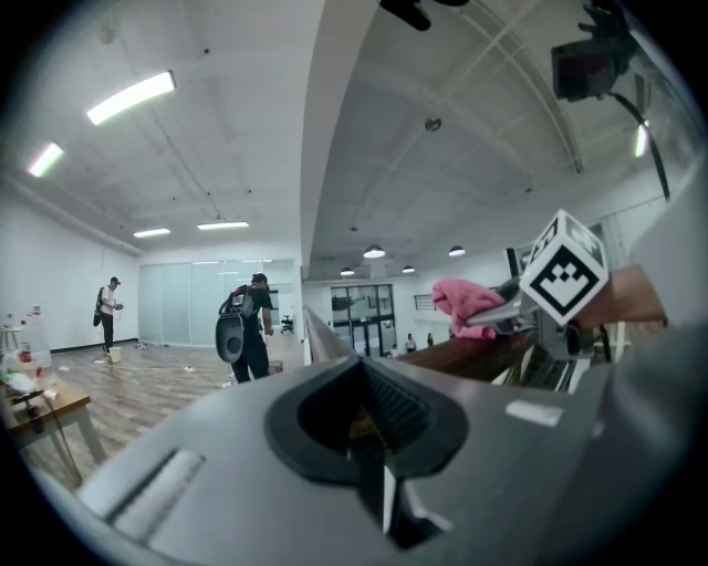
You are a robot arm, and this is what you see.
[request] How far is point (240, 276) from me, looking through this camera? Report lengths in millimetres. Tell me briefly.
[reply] The camera is separated from point (240, 276) by 3869 mm.
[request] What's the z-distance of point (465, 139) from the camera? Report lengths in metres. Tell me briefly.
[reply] The z-distance from the camera to point (465, 139) is 2.162 m.
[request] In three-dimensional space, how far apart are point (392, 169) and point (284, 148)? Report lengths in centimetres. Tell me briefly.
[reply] The distance separating point (392, 169) and point (284, 148) is roughly 203.9 cm.
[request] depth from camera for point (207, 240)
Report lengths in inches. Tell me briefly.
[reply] From the viewpoint of this photo, point (207, 240) is 146.7 in away.
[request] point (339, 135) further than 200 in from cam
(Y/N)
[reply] N
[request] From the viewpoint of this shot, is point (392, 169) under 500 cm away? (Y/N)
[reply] Y
